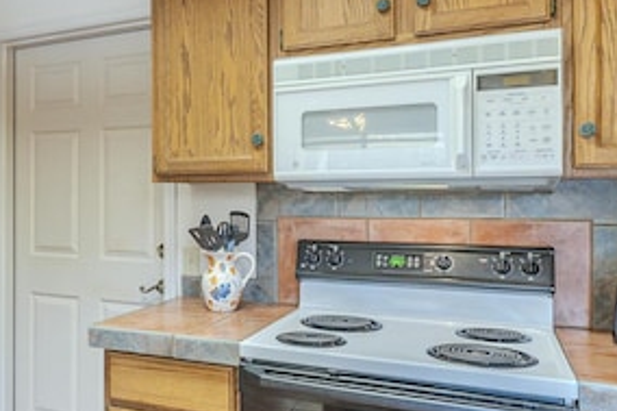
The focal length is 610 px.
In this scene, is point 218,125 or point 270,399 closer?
point 270,399

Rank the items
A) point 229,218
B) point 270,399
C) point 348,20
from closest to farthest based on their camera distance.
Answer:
1. point 270,399
2. point 348,20
3. point 229,218

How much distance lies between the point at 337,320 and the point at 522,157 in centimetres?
67

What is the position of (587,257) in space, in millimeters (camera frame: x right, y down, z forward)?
(756, 146, 1955)

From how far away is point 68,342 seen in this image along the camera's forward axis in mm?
2619

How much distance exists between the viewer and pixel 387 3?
1826 mm

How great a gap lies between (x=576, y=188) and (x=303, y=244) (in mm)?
809

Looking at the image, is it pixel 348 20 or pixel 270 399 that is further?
pixel 348 20

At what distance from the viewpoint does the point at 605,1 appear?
1.72 m

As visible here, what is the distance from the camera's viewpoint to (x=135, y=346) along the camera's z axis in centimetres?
168

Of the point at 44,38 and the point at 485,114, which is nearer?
the point at 485,114

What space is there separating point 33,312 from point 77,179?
0.67m

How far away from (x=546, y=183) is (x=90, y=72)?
5.97ft

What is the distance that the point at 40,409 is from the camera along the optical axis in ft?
8.71

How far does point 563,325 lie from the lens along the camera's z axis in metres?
1.96

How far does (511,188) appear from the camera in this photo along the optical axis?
6.51ft

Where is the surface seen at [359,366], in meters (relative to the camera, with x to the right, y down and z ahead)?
(0.10, 0.38, 1.51)

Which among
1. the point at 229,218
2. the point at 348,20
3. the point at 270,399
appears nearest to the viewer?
the point at 270,399

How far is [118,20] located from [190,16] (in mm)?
587

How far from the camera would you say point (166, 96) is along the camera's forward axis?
2015 mm

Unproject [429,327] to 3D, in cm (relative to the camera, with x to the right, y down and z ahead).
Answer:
(32, 35, 190)

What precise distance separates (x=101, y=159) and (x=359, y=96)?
129cm

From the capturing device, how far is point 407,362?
1500 mm
